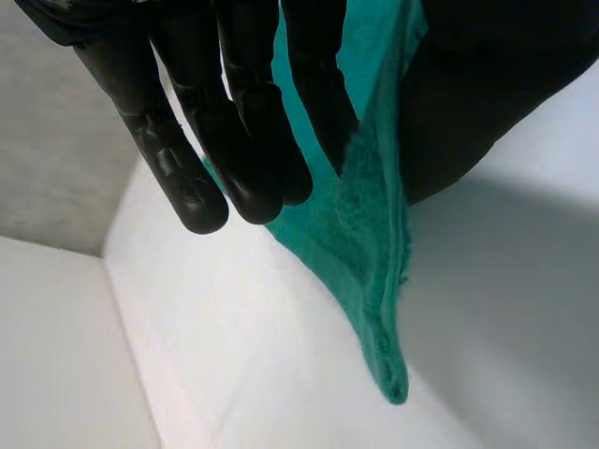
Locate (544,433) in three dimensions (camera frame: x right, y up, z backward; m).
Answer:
(0.124, -0.105, -0.186)

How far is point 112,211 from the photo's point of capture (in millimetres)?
693

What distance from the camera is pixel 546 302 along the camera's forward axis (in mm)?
197

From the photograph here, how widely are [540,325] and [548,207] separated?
0.066m

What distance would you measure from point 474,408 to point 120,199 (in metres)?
0.671

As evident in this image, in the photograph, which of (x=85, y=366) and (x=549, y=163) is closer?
(x=549, y=163)

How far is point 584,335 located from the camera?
18.3cm

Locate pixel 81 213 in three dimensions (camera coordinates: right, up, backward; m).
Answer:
(-0.399, 0.025, -0.667)

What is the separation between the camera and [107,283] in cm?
64.8

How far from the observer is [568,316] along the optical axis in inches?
7.44

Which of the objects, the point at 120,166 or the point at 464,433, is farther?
the point at 120,166

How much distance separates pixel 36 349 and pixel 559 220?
0.568 meters

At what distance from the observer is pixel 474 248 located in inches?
9.02

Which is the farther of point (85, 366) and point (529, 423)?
point (85, 366)

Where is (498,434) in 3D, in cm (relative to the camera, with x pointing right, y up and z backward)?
(10.9, -11.4, -20.0)

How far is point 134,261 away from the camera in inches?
23.70

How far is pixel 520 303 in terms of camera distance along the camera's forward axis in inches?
8.10

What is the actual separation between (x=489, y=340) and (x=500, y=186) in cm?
9.3

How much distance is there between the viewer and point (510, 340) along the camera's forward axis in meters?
0.206

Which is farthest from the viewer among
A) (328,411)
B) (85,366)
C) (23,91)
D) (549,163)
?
(23,91)

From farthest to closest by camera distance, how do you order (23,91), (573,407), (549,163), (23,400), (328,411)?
(23,91) → (23,400) → (328,411) → (549,163) → (573,407)

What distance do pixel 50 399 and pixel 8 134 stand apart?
41.3 centimetres

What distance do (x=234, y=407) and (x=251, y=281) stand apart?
12.3cm
